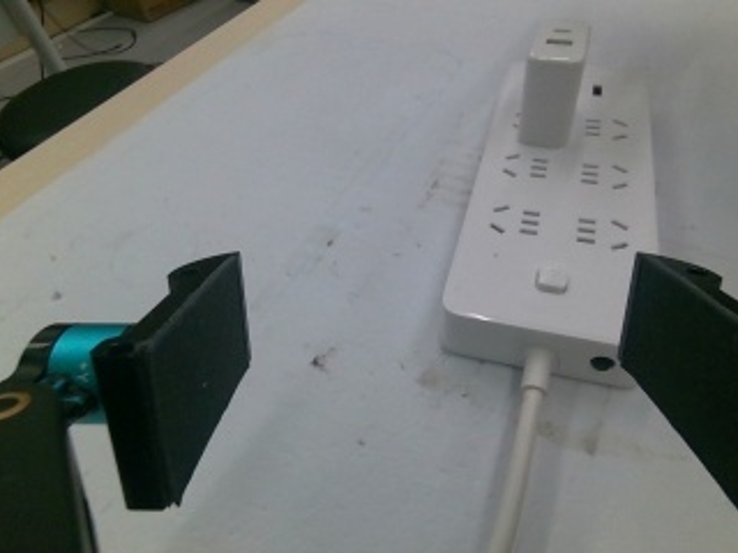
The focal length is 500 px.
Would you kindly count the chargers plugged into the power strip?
There is one charger plugged in.
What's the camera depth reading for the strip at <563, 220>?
23.7 cm.
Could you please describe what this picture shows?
A gripper's two dark jaws are open over a smudged white tabletop, where a white power strip lies with a charger plugged into it.
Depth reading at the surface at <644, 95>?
31.0 cm.
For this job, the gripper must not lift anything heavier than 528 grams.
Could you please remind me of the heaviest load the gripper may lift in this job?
The gripper may lift up to 528 grams.
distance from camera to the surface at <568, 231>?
23.0 cm.
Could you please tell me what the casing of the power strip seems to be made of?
Hard, smooth plastic.
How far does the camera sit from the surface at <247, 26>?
54.3 cm.
